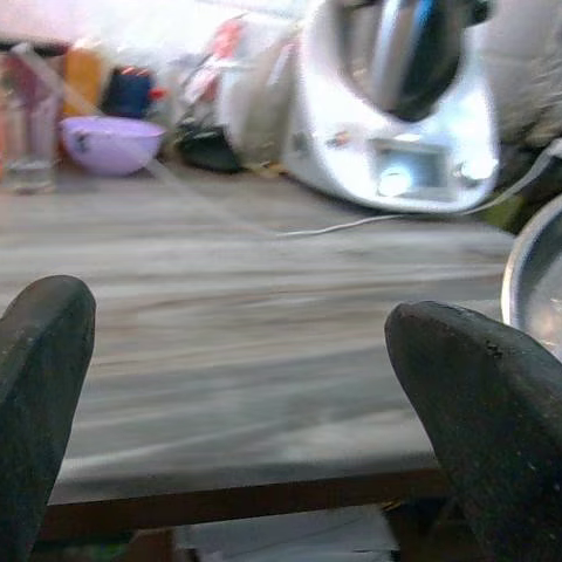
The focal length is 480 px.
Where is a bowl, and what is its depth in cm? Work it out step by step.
Position in the image: (108, 145)
Endpoints: (63, 143), (158, 149)
Size in the image = √((158 − 63)² + (149 − 143)²) = 95 px
Physical size ≈ 12.2 cm
Depth = focal length × physical size ÷ size in the image = 480 × 12.2 ÷ 95 = 61.6 cm
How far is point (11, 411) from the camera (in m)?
0.063
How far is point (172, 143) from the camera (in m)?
0.749
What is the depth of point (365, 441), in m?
0.238
